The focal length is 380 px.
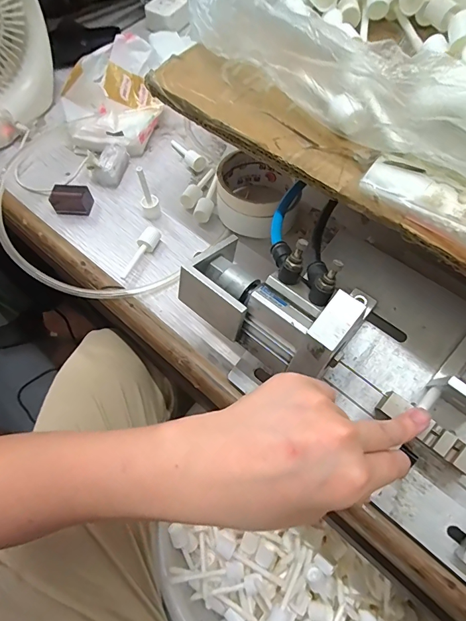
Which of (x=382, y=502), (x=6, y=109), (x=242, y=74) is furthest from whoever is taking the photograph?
(x=6, y=109)

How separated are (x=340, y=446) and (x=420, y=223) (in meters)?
0.134

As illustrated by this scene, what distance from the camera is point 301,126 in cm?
27.7

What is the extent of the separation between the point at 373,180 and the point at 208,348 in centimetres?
19.8

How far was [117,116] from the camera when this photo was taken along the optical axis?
443 millimetres

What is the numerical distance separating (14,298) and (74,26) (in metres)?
0.728

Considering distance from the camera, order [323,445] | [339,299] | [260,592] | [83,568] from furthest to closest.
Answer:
[260,592]
[83,568]
[339,299]
[323,445]

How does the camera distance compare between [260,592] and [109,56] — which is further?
[109,56]

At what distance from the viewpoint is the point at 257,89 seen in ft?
1.002

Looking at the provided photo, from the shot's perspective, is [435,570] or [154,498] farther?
[435,570]

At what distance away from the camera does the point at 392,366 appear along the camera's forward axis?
290 millimetres

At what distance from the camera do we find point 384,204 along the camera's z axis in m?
0.229

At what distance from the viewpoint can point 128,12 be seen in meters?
0.615

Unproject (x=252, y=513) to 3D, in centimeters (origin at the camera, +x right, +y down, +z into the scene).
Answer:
(0.9, 9.7, 18.2)

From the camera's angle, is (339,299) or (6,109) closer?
(339,299)

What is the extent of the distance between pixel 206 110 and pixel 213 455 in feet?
0.815

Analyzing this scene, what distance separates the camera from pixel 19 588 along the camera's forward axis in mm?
340

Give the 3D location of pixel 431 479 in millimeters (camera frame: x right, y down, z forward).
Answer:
(140, 119, 268)

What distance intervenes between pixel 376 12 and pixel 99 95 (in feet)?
1.039

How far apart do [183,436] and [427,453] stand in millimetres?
183

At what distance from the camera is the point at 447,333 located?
0.284 meters

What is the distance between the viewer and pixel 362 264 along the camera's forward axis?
0.317 m

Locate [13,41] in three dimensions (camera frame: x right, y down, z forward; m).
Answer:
(-0.282, -0.346, 0.490)
